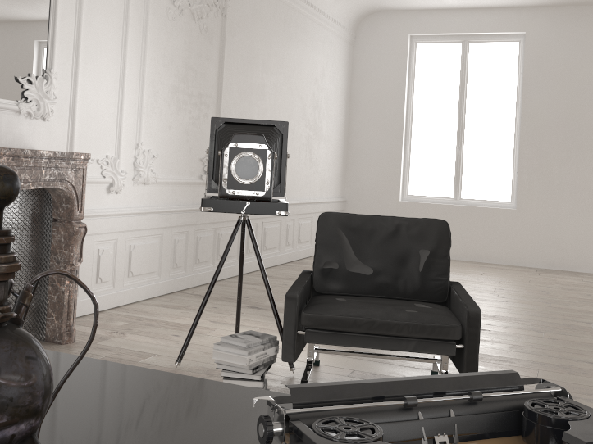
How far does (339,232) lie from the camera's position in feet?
14.5

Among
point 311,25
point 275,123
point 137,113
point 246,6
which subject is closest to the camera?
point 275,123

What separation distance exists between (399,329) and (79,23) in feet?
10.8

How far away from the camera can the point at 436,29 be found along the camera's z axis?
434 inches

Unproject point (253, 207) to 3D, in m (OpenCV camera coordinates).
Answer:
(-0.25, -0.09, 4.24)

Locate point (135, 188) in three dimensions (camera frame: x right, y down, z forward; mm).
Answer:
(-1361, -282, 6114)

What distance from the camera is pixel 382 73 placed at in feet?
37.3

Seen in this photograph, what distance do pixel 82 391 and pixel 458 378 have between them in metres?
0.52

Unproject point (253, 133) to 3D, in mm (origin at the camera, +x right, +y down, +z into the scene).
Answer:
(-269, -561, 4536)

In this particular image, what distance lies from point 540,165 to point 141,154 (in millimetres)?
6635

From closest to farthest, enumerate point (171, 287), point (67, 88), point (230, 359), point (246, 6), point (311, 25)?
point (230, 359) < point (67, 88) < point (171, 287) < point (246, 6) < point (311, 25)

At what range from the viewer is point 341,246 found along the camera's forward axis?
4.39 meters

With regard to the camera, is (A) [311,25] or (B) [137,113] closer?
(B) [137,113]

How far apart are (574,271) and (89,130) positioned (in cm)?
762

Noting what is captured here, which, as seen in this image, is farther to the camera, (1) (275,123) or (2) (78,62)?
(2) (78,62)

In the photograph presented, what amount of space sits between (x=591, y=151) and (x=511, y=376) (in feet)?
33.9

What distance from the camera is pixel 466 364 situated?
142 inches

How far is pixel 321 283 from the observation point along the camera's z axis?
4357 millimetres

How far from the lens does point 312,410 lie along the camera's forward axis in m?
0.70

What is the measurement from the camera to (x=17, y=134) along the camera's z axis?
4756 mm

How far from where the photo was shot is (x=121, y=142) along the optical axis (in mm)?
5808

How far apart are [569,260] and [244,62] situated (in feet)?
18.7

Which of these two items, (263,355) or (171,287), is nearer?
(263,355)
